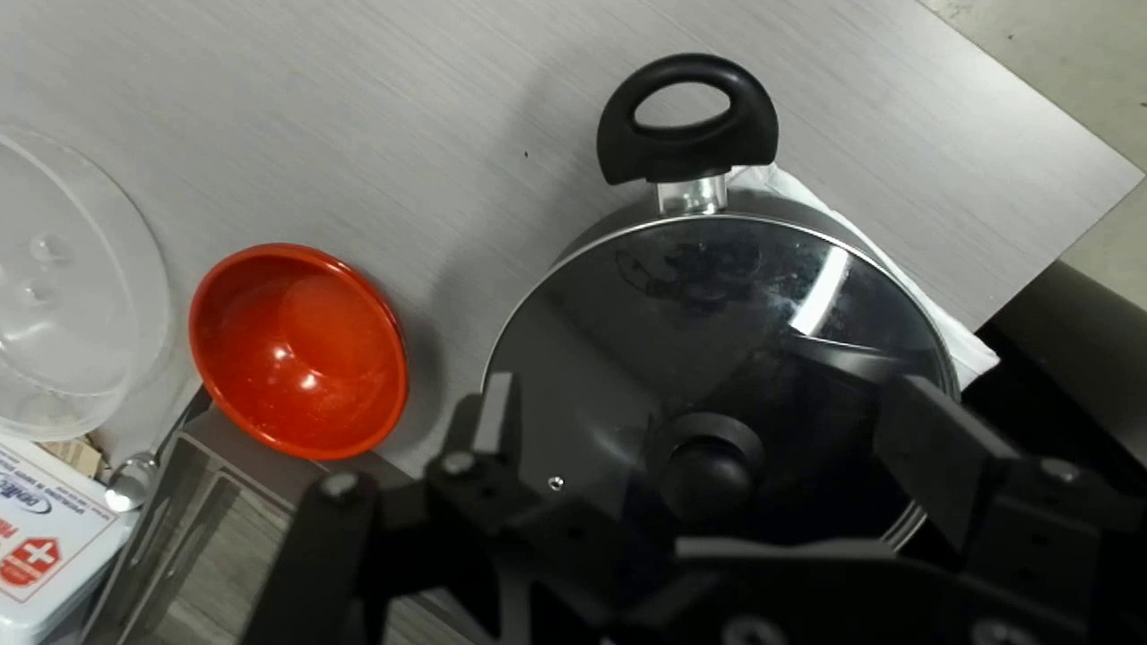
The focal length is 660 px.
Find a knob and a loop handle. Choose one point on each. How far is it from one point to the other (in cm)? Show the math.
Knob: pixel (708, 465), depth ≈ 30.5 cm
Loop handle: pixel (685, 154), depth ≈ 30.2 cm
Gap across the image ≈ 14.4 cm
Depth gap = 30.5 − 30.2 = 0.3 cm
Straight-line distance = √(gap across the image² + depth gap²) = √(14.4² + 0.3²) = 14.4 cm
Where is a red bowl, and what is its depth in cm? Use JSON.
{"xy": [299, 349], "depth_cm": 50.9}
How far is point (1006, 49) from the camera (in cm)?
122.9
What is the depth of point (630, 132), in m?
0.30
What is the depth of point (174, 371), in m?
0.54
